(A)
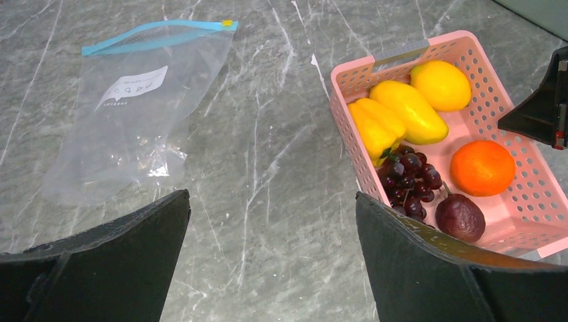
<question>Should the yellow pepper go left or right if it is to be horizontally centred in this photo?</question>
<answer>Left</answer>
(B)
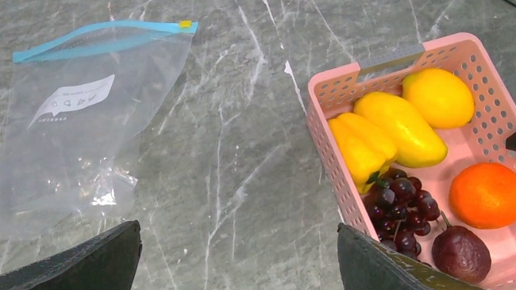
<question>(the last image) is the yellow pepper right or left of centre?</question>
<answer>Right</answer>
